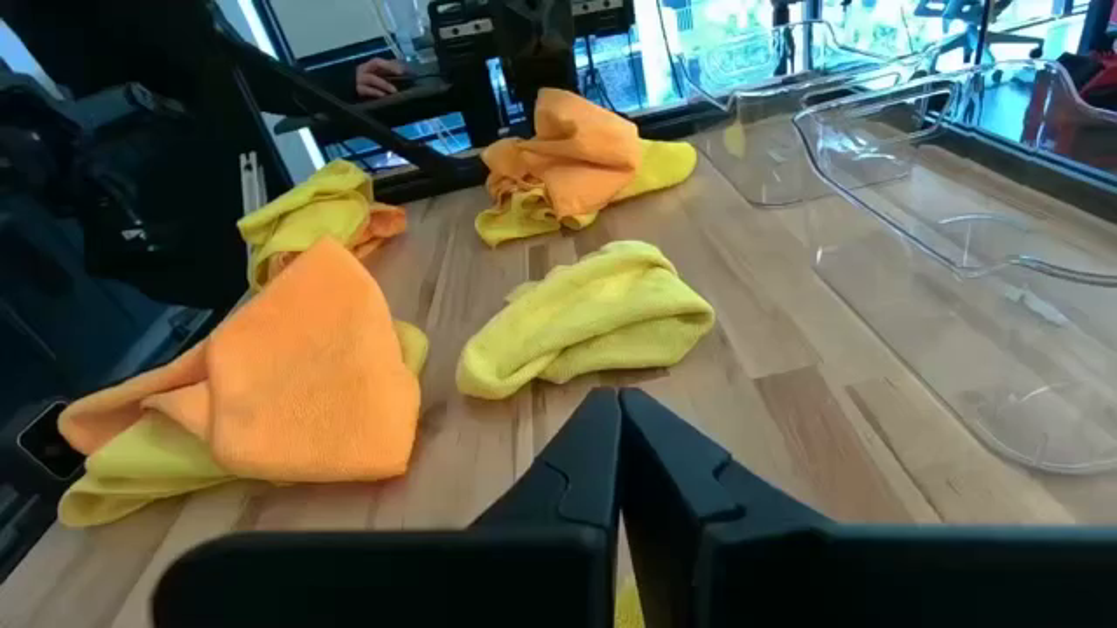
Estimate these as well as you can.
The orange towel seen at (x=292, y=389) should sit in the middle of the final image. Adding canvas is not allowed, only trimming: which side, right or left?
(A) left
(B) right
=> B
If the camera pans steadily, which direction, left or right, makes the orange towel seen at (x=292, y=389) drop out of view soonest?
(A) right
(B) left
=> A
